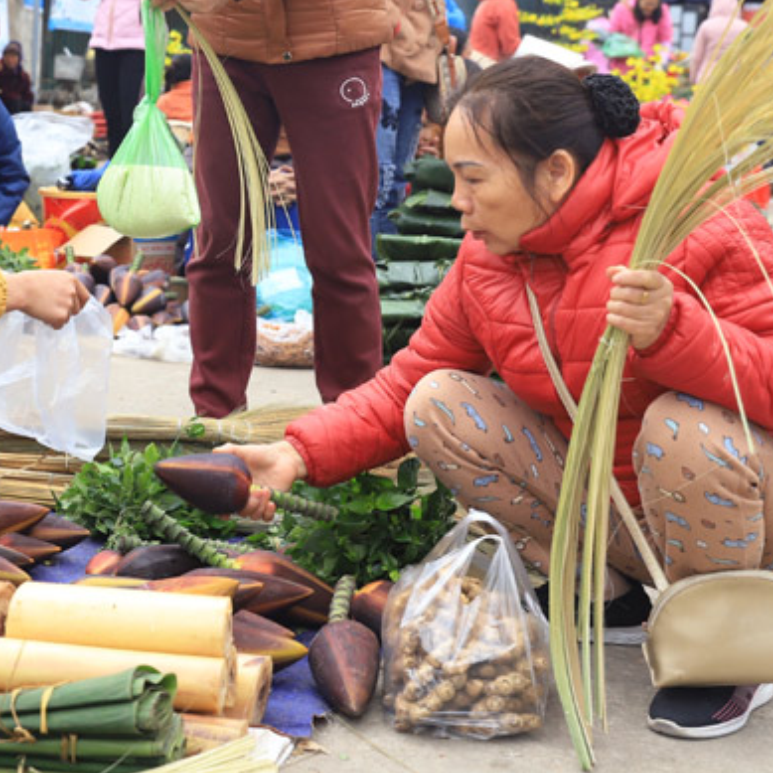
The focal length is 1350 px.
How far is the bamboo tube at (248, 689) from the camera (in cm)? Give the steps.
Endpoints: (262, 655), (246, 723)
True span: about 10.1 cm
Span in the image = sqrt((262 - 246)^2 + (723 - 655)^2) = 70 px
Depth = focal length * true span / span in the image = 1350 * 10.1 / 70 = 194.8 cm
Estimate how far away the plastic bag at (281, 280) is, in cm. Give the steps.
Endpoints: (283, 232), (283, 320)
True span: about 35.8 cm
Span in the image = 320 - 232 = 88 px
Depth = focal length * true span / span in the image = 1350 * 35.8 / 88 = 549.2 cm
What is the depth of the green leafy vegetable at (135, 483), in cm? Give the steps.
Endpoints: (79, 524), (234, 520)
True span: about 31.6 cm
Span in the image = sqrt((234 - 79)^2 + (524 - 520)^2) = 155 px
Depth = focal length * true span / span in the image = 1350 * 31.6 / 155 = 275.2 cm
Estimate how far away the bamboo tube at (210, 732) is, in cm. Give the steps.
Endpoints: (184, 735), (249, 727)
True span: about 9.0 cm
Span in the image = sqrt((249 - 184)^2 + (735 - 727)^2) = 65 px
Depth = focal length * true span / span in the image = 1350 * 9.0 / 65 = 186.9 cm
